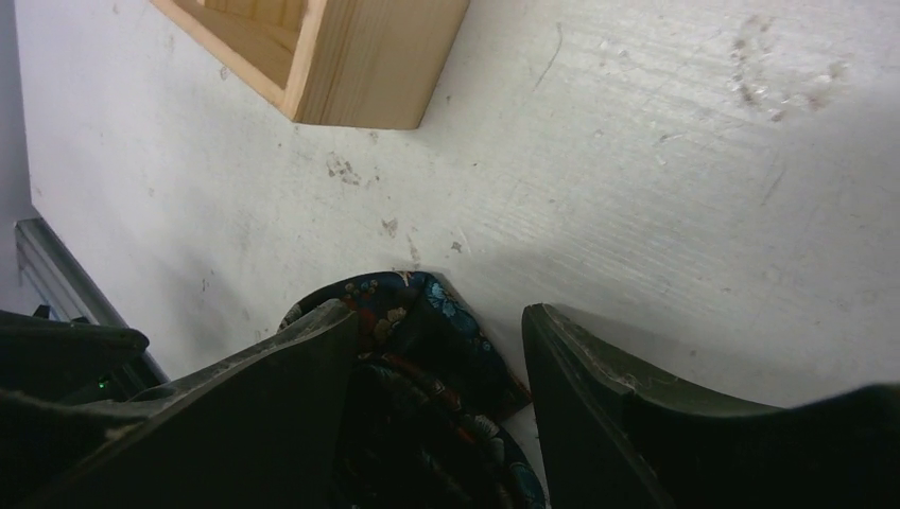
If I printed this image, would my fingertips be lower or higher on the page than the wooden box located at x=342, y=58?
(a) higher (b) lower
b
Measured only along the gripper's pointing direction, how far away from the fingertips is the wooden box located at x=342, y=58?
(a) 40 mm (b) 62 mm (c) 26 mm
a
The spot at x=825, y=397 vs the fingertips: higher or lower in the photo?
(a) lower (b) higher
a
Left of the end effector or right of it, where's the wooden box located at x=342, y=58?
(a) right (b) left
b
